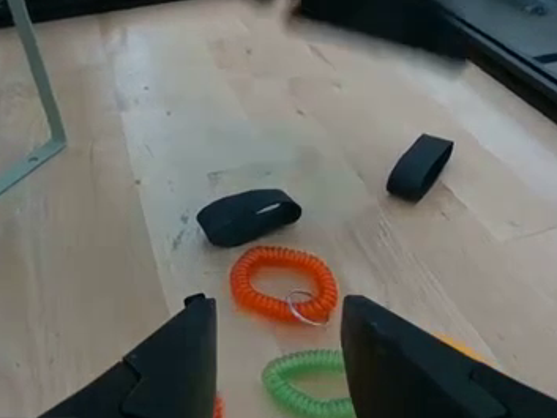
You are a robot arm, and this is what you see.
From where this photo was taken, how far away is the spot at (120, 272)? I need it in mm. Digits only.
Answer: 272
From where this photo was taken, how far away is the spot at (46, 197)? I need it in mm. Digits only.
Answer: 316
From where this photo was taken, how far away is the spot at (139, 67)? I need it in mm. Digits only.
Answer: 449
